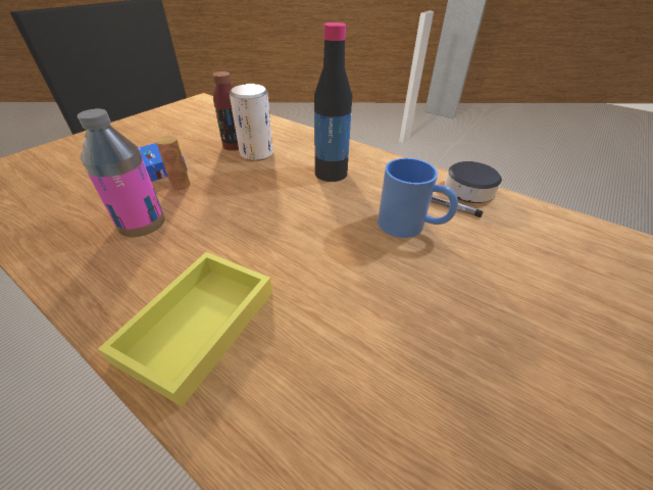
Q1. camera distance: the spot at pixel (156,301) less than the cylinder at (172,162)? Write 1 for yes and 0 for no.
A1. 1

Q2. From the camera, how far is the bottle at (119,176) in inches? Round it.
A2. 16 inches

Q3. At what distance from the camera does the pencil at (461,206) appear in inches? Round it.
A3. 21 inches

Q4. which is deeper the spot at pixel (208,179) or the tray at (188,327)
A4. The spot at pixel (208,179)

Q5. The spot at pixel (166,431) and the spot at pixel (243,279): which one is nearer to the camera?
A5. The spot at pixel (166,431)

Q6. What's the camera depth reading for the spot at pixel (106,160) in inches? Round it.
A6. 16 inches

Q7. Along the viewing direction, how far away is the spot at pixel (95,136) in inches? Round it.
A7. 15 inches

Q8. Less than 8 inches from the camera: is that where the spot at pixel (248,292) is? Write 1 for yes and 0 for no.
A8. 0

